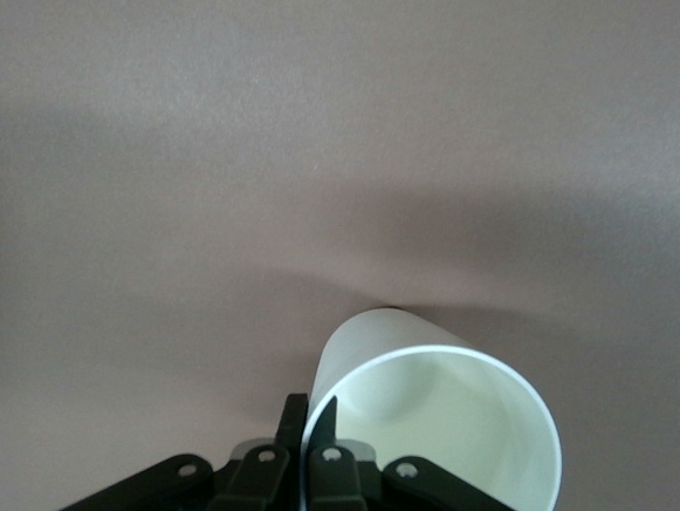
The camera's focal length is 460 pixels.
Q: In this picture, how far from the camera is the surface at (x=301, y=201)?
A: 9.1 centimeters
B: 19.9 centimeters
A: B: 19.9 centimeters
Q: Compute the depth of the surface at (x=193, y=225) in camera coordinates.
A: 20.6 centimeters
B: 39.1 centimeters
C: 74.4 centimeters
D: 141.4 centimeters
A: A: 20.6 centimeters
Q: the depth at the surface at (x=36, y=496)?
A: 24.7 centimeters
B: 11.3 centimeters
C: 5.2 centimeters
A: A: 24.7 centimeters
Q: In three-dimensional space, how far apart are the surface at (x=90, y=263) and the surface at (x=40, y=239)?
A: 2.7 centimeters
